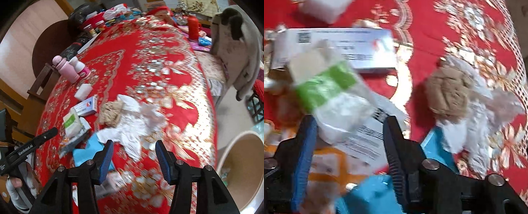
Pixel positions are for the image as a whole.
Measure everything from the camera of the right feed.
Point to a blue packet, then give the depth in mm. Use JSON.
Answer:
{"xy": [377, 210], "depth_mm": 170}

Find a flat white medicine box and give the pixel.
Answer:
[341,50]

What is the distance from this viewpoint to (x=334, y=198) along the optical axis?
0.579 feet

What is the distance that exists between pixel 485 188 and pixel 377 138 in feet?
0.398

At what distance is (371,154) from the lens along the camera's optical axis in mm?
174

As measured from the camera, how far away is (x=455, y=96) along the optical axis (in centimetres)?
22.5

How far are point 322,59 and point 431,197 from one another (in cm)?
14.3

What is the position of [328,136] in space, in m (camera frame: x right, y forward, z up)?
(-0.050, 0.162, -0.023)

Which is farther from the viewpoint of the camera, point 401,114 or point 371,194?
point 401,114

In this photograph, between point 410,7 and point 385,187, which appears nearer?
point 385,187

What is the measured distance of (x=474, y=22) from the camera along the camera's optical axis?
34.8cm

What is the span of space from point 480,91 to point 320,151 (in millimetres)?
194

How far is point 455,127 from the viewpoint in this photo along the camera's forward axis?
237 mm

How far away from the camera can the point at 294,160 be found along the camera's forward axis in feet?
0.268

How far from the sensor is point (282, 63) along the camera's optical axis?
0.176m

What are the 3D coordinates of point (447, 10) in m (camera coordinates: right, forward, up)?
(0.087, 0.325, 0.146)

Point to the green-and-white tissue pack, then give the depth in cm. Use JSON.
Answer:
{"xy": [330, 86], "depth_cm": 17.3}

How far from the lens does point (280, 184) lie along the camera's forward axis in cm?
7.1

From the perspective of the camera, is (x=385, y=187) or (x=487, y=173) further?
(x=487, y=173)

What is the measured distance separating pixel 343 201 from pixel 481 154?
0.166 m
